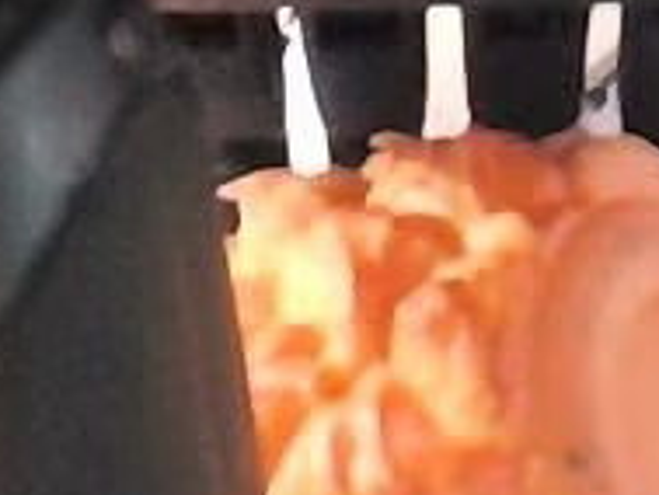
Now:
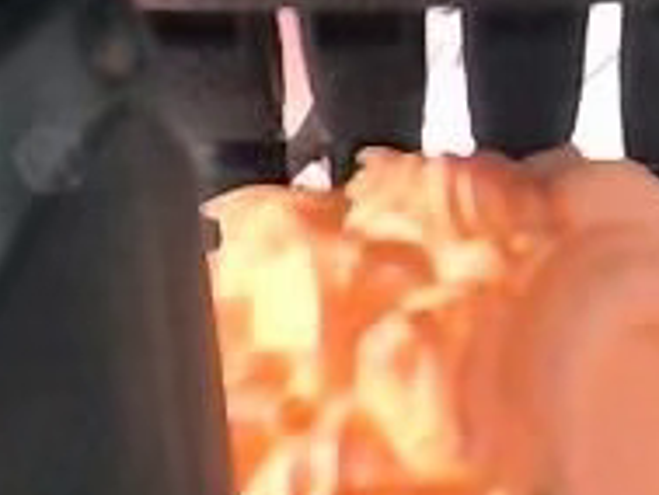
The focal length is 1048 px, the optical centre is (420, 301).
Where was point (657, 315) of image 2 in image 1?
moved
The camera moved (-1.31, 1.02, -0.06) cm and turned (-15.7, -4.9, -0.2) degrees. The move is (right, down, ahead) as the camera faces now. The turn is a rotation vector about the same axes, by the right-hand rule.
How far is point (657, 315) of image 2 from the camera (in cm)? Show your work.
Match in image 1: it moved, so can't triangulate
Depth: about 9.2 cm
